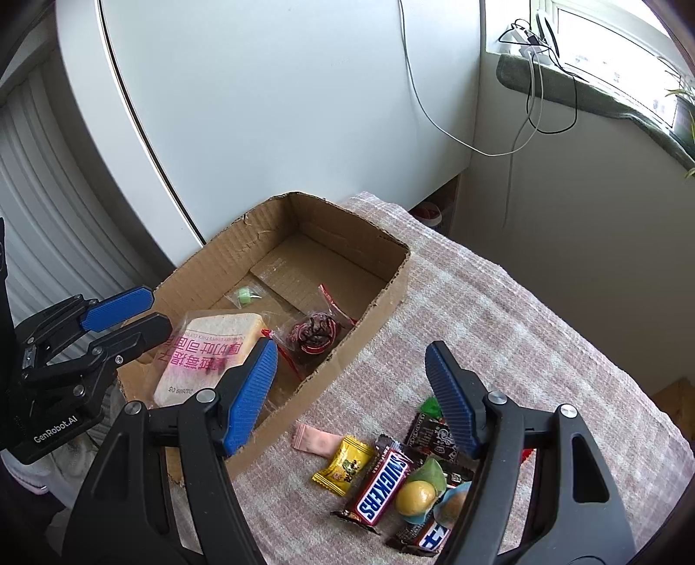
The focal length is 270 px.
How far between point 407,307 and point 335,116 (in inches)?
9.24

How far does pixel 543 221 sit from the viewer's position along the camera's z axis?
50.3 cm

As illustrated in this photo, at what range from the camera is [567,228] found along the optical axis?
1.486 ft

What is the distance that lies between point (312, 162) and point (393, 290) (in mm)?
195

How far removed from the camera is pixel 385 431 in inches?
7.12

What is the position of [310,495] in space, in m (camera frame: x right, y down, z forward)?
(-0.029, 0.167, 0.149)

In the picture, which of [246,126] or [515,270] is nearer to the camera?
[246,126]

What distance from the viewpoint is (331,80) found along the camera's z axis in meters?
0.25

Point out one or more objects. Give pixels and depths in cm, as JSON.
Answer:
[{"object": "pink packet", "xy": [315, 441], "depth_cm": 17.4}, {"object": "red-wrapped dark snack", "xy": [315, 333], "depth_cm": 19.7}, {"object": "wrapped bread slice", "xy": [209, 348], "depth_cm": 18.1}, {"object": "checked cloth", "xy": [500, 339], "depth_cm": 21.0}, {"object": "white cabinet", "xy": [282, 109], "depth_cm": 23.4}, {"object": "open cardboard box", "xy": [385, 300], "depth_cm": 19.4}]

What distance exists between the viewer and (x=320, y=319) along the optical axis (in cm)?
20.2

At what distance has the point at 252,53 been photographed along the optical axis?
0.565ft

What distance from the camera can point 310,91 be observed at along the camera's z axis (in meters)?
0.24

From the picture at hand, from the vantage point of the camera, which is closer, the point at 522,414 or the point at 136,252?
the point at 522,414

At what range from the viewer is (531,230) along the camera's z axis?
1.795 ft

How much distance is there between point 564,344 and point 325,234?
279mm

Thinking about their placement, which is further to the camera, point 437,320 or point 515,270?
point 515,270

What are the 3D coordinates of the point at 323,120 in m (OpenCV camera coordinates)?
(-0.030, -0.180, 0.276)

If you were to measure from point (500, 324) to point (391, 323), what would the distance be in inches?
4.11
